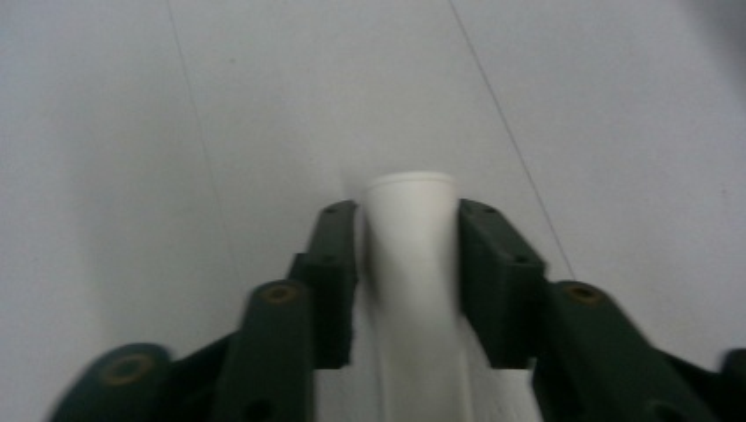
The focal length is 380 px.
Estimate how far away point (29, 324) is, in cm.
10.7
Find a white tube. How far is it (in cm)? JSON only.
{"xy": [410, 203], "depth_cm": 8.6}
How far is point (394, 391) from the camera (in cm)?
8.3
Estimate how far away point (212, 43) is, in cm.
12.5
